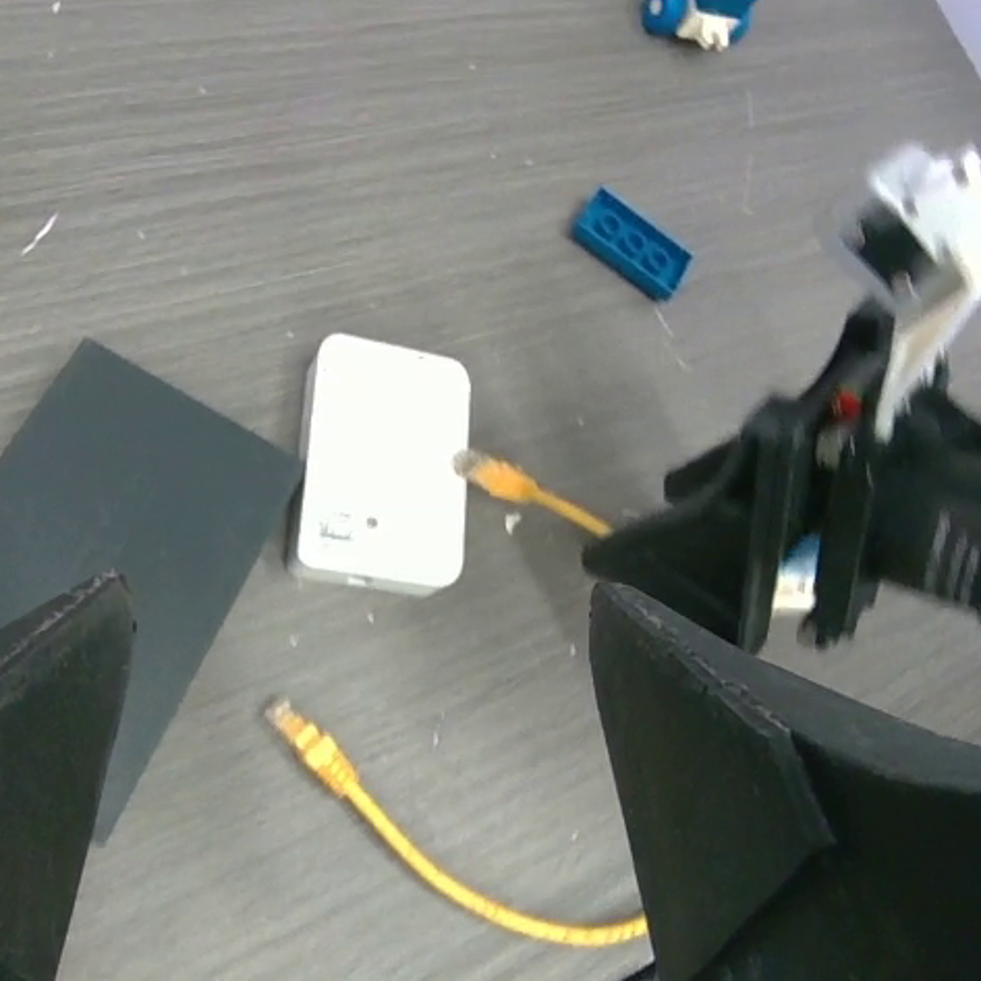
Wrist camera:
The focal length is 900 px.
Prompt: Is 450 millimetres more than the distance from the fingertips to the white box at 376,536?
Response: Yes.

